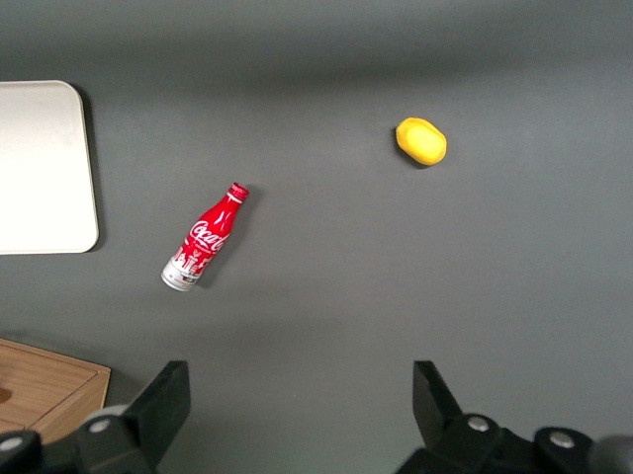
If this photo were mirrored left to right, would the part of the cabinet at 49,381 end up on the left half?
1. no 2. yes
1.
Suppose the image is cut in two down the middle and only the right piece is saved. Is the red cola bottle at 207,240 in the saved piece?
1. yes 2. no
2.
